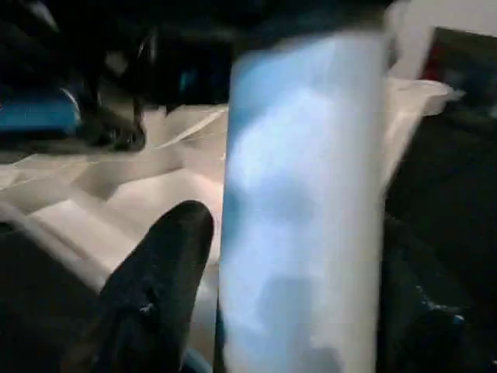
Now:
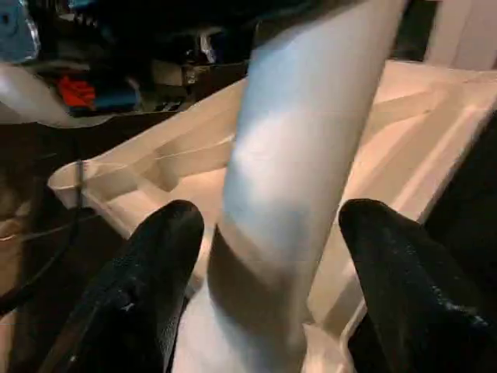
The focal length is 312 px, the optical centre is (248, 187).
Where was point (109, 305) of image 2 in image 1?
on the gripper
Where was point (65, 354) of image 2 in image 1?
on the gripper
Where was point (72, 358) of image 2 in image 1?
on the gripper
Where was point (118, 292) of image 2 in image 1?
on the gripper
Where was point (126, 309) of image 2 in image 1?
on the gripper
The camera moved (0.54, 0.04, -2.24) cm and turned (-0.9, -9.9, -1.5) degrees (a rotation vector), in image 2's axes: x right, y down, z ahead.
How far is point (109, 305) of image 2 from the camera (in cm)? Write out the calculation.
Same point in image 1: it moves with the camera, so can't triangulate
Depth ~ 5.9 cm
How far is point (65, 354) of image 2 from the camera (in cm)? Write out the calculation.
Same point in image 1: it moves with the camera, so can't triangulate
Depth ~ 5.5 cm
